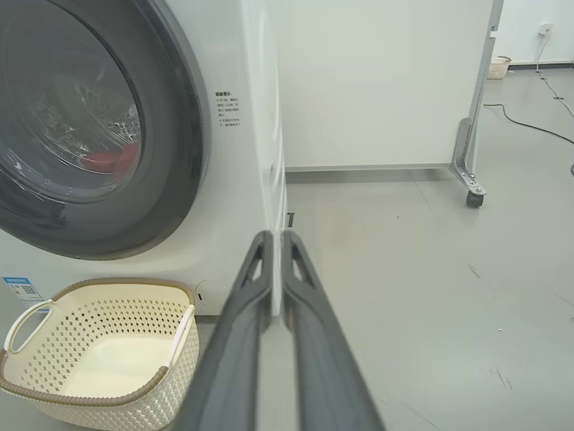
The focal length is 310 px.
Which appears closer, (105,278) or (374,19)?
(105,278)

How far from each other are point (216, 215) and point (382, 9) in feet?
2.405

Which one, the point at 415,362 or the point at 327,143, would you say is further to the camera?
the point at 327,143

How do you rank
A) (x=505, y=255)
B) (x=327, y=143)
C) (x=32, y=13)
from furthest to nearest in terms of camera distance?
(x=327, y=143) > (x=505, y=255) > (x=32, y=13)

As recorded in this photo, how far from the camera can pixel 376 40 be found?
2.862 ft

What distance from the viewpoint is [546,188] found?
1.015m

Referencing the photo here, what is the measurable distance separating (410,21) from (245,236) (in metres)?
0.751

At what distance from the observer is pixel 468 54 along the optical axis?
0.883 metres

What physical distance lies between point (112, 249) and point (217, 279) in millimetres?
180

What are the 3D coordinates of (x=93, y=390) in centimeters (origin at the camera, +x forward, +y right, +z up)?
(48.9, -33.8, -30.5)

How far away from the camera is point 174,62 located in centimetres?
34.4

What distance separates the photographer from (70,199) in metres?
0.473

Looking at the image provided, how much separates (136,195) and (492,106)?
2.052 metres

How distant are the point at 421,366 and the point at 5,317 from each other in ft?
2.940

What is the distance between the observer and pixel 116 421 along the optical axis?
0.407 metres

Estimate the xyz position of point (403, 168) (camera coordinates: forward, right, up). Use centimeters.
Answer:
(105.5, 37.9, 15.5)

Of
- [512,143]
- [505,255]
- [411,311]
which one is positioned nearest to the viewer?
[411,311]

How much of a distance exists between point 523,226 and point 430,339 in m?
0.503

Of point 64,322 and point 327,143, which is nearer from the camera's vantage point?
point 64,322

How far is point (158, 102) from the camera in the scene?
14.36 inches

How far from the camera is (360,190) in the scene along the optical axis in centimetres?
108.3

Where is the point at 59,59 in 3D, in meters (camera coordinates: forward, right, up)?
(0.407, -0.313, 0.215)

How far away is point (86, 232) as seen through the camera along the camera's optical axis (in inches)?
18.05
